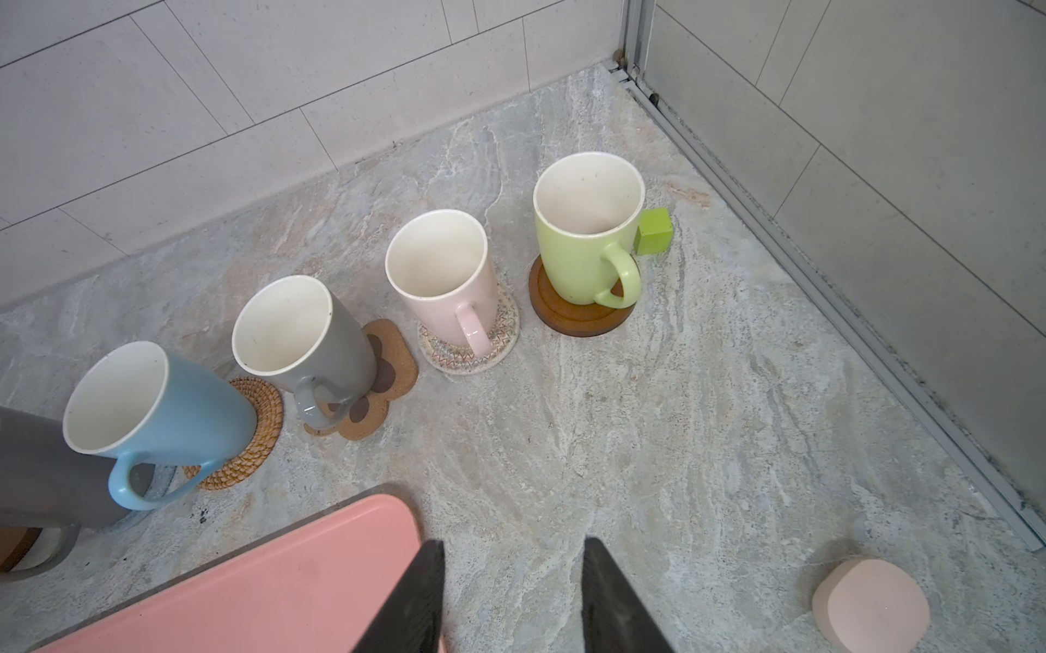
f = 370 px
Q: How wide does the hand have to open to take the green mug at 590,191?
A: Approx. 7.3 cm.
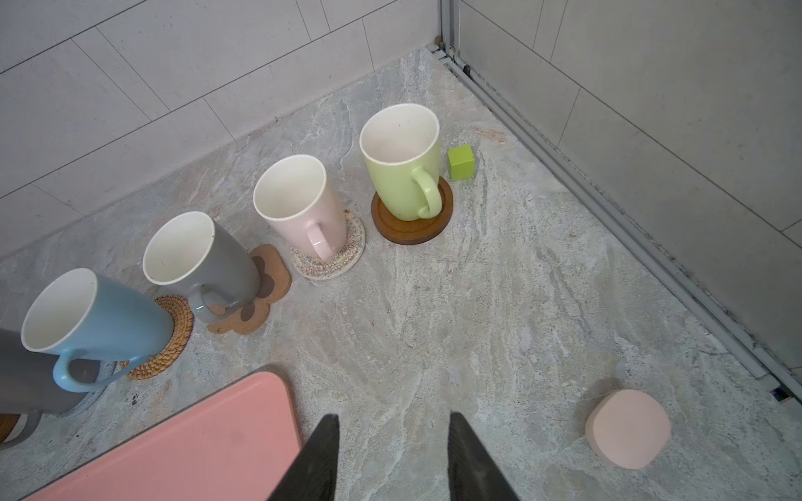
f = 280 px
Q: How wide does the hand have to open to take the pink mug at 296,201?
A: Approx. 7.3 cm.
